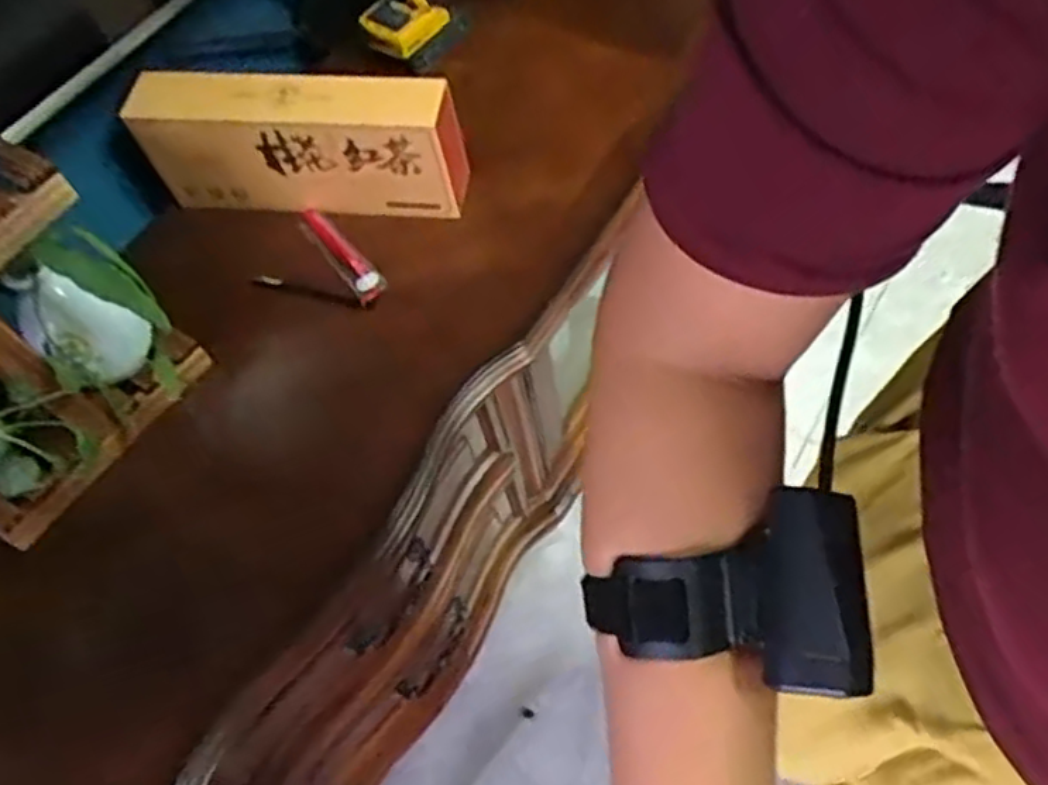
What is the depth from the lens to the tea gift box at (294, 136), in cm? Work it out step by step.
Edge pixels: (135, 142), (465, 149)
Physical size parallel to the image plane ≈ 36.7 cm
Size in pixels = √((465 − 135)² + (149 − 142)²) = 330 px
Focal length ≈ 860 px
Depth = focal length × physical size ÷ size in pixels = 860 × 36.7 ÷ 330 = 95.6 cm
